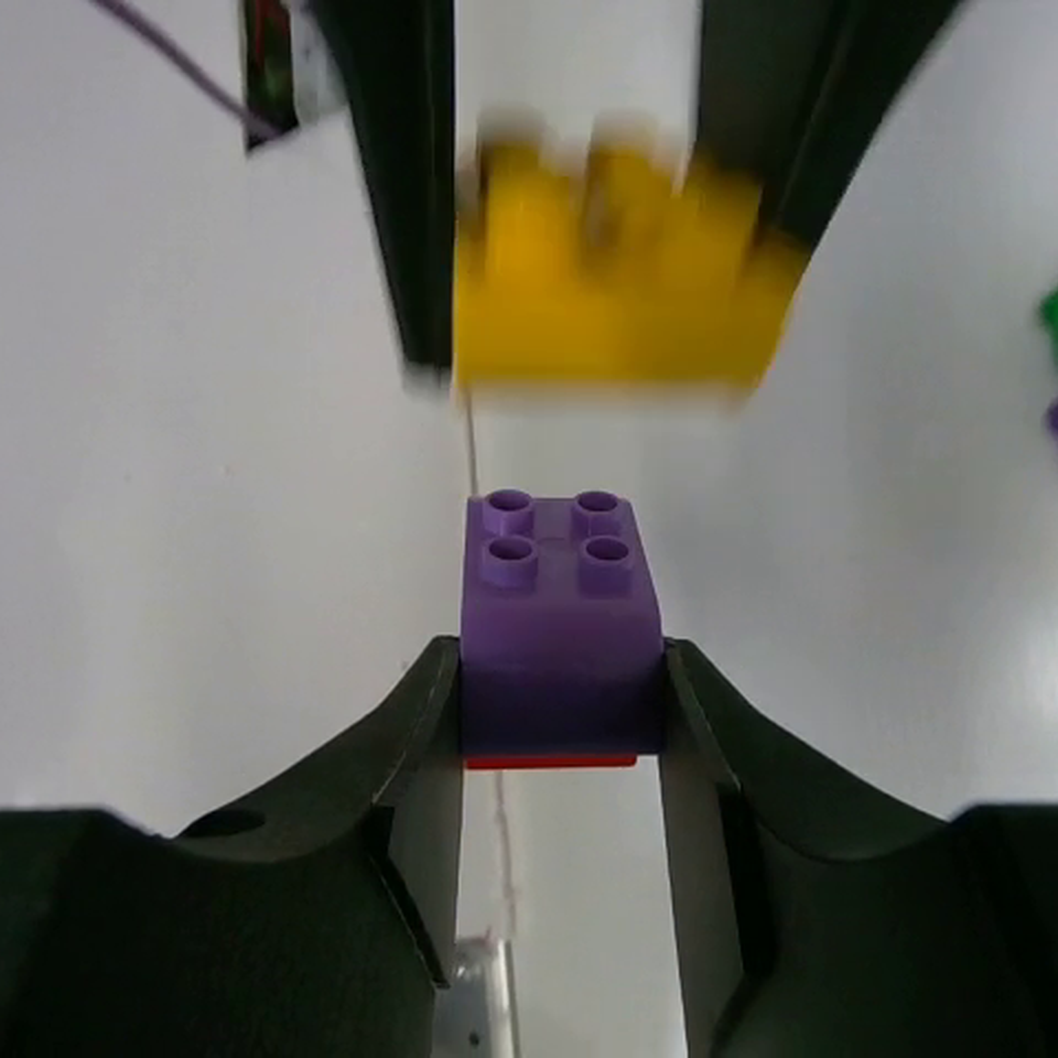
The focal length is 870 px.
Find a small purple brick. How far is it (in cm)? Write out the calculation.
Pixel: (560, 622)
Endpoints: (461, 622), (660, 622)
Apparent span = 660 - 461 = 199 px
Real span ≈ 3.1 cm
Depth = focal length × real span / apparent span = 870 × 3.1 / 199 = 13.6 cm
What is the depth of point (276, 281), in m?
0.458
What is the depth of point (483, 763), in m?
0.138
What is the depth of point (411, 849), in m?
0.087
